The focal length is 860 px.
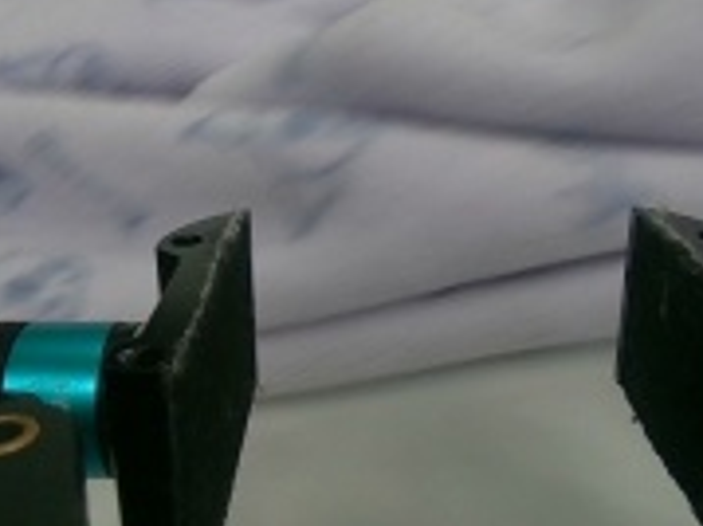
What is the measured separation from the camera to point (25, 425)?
0.224 feet

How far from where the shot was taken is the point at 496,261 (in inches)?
4.69

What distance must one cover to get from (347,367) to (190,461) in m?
0.07

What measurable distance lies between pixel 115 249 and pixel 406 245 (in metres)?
0.05

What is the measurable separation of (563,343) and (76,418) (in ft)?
0.28

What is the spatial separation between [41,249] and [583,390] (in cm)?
9.2

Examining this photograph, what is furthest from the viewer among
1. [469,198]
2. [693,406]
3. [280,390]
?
[280,390]

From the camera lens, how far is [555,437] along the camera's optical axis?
13.1 centimetres

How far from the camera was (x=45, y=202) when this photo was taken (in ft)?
0.48

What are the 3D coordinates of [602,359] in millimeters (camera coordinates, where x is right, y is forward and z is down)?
(39, 134, 15)

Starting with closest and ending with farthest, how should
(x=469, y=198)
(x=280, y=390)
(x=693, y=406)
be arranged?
(x=693, y=406), (x=469, y=198), (x=280, y=390)

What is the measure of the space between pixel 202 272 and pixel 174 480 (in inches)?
0.82

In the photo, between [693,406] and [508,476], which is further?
[508,476]

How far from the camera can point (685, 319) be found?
0.266 ft

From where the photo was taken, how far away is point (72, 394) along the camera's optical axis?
2.93 inches

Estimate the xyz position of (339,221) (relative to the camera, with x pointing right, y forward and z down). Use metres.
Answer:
(-0.002, 0.125, -0.006)

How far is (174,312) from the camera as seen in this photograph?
3.02 inches

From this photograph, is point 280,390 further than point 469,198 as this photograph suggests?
Yes

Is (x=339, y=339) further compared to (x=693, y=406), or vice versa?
(x=339, y=339)

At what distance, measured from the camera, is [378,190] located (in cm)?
12.5

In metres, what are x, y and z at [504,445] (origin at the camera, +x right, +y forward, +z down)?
(0.024, 0.132, 0.028)

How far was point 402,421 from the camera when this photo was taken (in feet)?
0.45

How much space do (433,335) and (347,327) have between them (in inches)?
0.68
